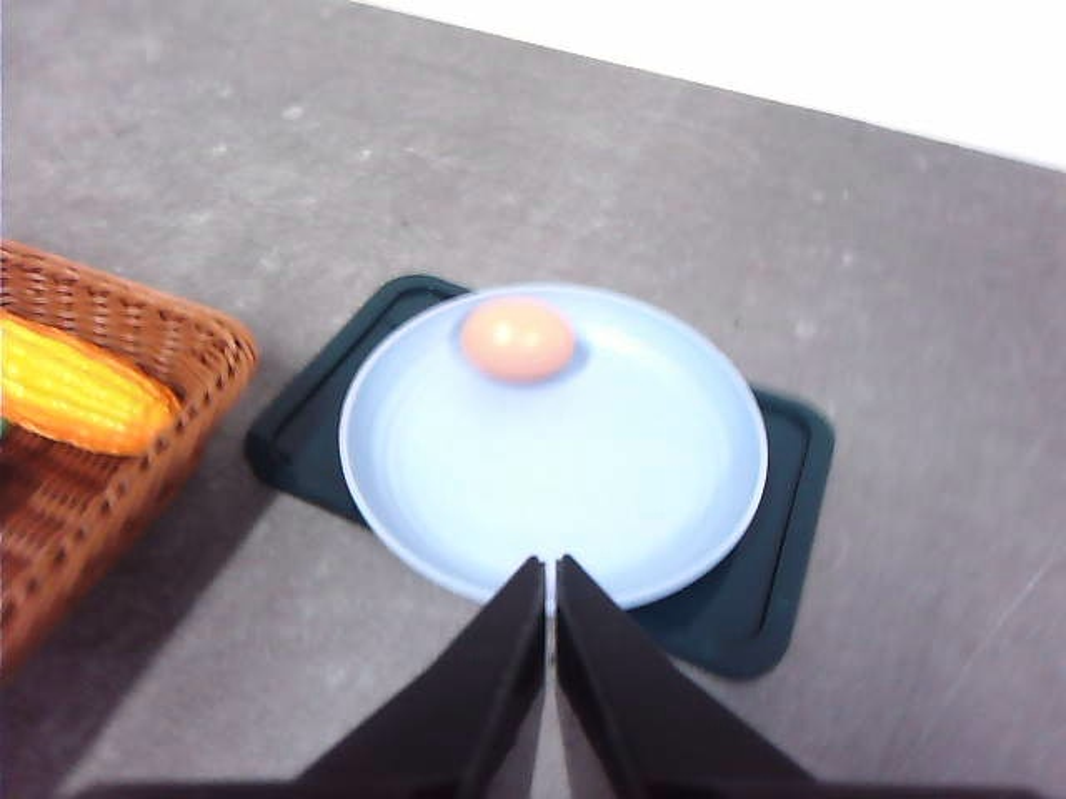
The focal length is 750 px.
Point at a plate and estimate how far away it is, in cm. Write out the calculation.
Position in the image: (623, 465)
Edges: (338, 433), (764, 453)
Span in pixels = √((764 - 338)² + (453 - 433)²) = 426 px
Real span ≈ 19.6 cm
Depth = focal length × real span / span in pixels = 750 × 19.6 / 426 = 34.5 cm
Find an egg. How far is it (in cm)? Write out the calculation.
Position in the image: (517, 340)
Edges: (460, 339), (575, 339)
Span in pixels = 575 - 460 = 115 px
Real span ≈ 5.9 cm
Depth = focal length × real span / span in pixels = 750 × 5.9 / 115 = 38.5 cm
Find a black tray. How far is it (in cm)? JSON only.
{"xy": [730, 620], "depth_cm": 32.3}
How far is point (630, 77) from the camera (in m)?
0.656
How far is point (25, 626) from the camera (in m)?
0.249
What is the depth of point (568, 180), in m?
0.545
